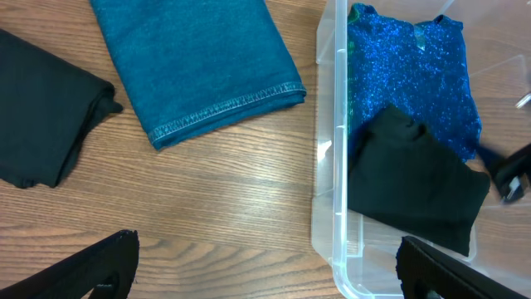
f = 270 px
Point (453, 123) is 3.9 centimeters above the tabletop.
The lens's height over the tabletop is 36.7 centimeters.
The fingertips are 26.8 centimeters off the tabletop.
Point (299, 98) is 3.6 centimeters above the tabletop.
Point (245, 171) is 0.0 centimeters above the tabletop.
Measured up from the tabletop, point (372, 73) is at 3.3 centimeters.
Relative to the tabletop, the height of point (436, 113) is 3.5 centimeters.
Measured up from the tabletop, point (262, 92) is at 5.2 centimeters.
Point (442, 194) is 4.3 centimeters above the tabletop.
